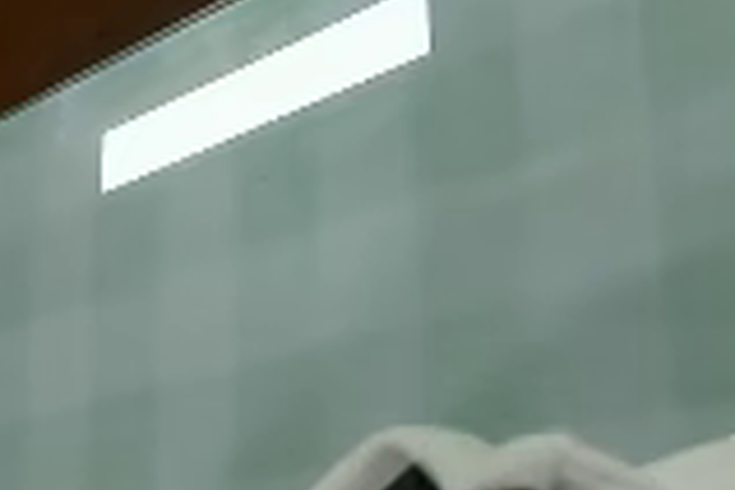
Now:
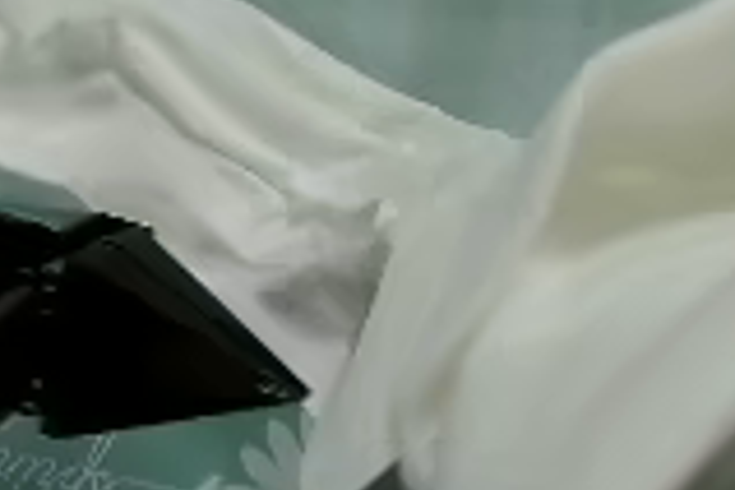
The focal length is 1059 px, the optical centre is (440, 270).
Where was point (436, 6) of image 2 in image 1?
out of view
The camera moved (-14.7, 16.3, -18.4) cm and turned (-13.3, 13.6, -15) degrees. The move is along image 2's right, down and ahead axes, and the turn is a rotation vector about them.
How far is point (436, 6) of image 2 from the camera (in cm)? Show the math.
In image 1: out of view, so can't triangulate
Depth: about 49.8 cm
